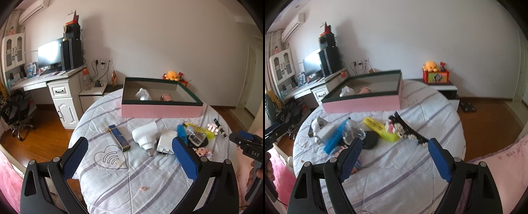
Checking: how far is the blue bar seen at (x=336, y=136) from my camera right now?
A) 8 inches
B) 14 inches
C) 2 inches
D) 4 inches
A) 8 inches

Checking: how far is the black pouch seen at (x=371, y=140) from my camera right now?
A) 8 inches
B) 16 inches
A) 8 inches

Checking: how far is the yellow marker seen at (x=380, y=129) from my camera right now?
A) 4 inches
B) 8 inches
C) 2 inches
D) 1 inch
B) 8 inches

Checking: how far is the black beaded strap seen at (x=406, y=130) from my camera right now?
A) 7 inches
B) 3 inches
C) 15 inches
A) 7 inches

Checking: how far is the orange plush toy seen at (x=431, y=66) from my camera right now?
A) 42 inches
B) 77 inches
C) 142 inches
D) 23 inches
A) 42 inches

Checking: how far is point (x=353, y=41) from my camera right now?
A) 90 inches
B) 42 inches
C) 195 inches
B) 42 inches

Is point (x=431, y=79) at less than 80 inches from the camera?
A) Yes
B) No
A) Yes

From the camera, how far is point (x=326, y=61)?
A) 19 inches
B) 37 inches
B) 37 inches

